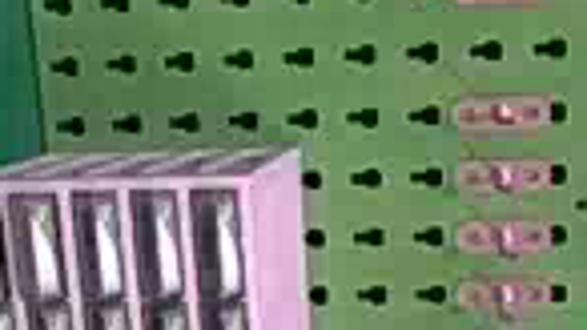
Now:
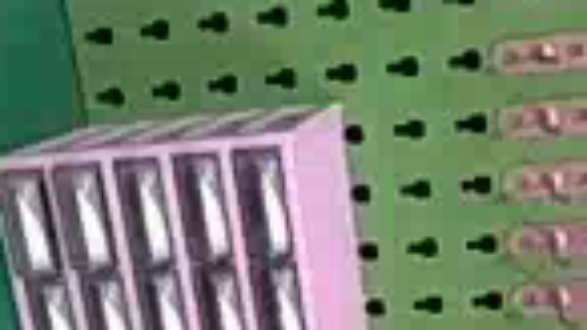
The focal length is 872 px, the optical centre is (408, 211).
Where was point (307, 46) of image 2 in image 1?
[271, 90]
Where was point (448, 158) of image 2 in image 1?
[401, 209]
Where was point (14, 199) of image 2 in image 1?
out of view
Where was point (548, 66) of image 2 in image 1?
[504, 126]
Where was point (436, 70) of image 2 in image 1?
[395, 123]
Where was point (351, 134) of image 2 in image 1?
[309, 180]
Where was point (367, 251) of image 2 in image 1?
[317, 295]
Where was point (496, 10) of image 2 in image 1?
[457, 68]
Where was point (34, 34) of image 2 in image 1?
out of view
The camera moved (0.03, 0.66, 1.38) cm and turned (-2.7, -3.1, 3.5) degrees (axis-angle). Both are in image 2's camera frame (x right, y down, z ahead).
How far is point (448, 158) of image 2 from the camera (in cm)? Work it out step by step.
Match in image 1: (401, 209)
Lens distortion: small
Corrected for the turn = (401, 209) rotated by (2.7, 3.1, -3.5) degrees = (447, 167)
Parallax in y = 167 - 158 = 9 px, too small to triangulate
Estimated depth ≈ 70.5 cm
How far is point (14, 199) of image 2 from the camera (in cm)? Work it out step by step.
Match in image 1: out of view, so can't triangulate
Estimated depth ≈ 58.9 cm
